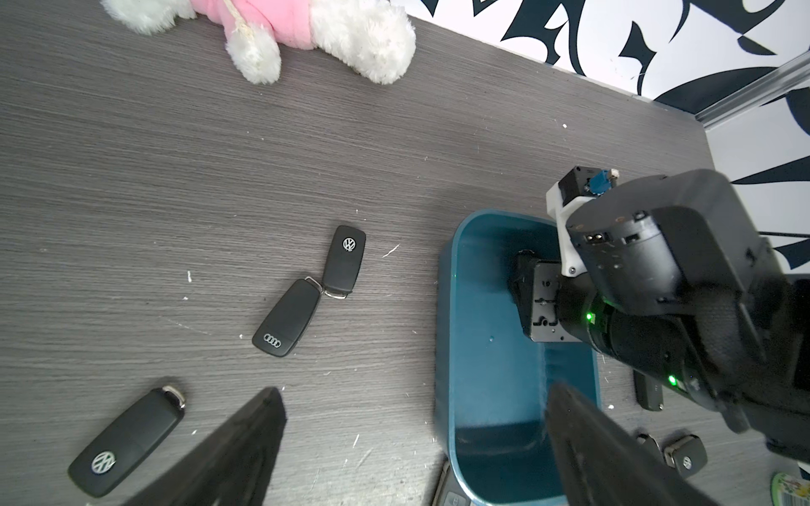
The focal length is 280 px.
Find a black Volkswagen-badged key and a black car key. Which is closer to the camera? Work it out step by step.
Black Volkswagen-badged key: at (344, 259), depth: about 28.6 cm
Black car key: at (125, 443), depth: about 20.4 cm
Compare the depths: 20.4 < 28.6
Closer: black car key
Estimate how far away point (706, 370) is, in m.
0.14
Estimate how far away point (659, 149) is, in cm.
55.6
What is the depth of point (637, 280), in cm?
14.5
